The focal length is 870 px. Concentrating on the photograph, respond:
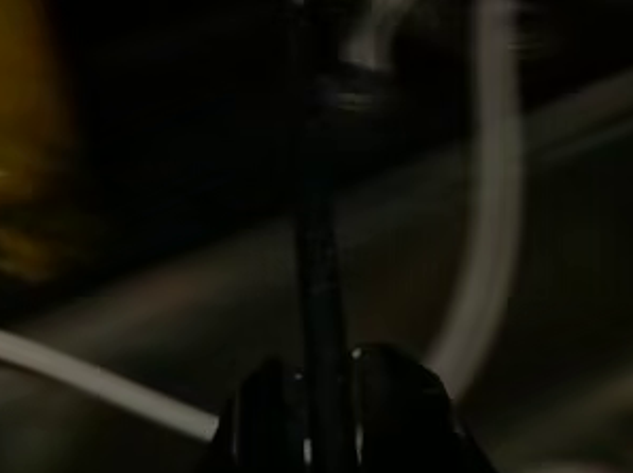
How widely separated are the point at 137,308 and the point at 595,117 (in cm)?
28.9

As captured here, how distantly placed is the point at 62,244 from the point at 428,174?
192mm

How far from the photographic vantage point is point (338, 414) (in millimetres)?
92

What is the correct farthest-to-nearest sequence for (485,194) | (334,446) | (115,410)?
(485,194) → (115,410) → (334,446)

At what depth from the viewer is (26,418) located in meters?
0.340

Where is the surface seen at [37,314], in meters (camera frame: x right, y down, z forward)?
(-0.123, 0.035, 0.374)

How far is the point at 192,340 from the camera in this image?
1.294 feet

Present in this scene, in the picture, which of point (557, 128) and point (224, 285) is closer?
point (224, 285)

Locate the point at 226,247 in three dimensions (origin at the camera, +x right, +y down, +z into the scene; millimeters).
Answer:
(-43, 5, 413)

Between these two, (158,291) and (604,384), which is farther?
(604,384)

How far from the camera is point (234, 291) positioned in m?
0.404

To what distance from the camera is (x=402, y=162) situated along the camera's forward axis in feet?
1.517

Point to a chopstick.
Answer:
(319, 266)

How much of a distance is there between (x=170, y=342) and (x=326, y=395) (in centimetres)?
30.7

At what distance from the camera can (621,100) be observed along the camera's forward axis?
524 mm

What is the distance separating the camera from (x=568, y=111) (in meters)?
0.510

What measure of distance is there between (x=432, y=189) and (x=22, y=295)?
21.5 centimetres

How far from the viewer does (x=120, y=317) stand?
15.10 inches
